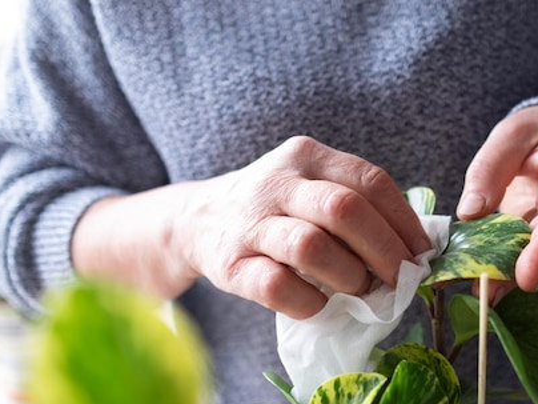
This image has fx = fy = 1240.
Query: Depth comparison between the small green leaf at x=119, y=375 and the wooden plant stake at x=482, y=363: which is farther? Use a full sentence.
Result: Comparing the small green leaf at x=119, y=375 with the wooden plant stake at x=482, y=363, the object at greater depth is the wooden plant stake.
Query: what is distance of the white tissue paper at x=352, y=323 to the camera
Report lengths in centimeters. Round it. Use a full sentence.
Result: The depth of the white tissue paper at x=352, y=323 is 65 centimeters.
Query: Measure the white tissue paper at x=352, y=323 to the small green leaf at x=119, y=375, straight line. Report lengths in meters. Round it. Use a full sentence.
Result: From the white tissue paper at x=352, y=323 to the small green leaf at x=119, y=375 it is 0.24 meters.
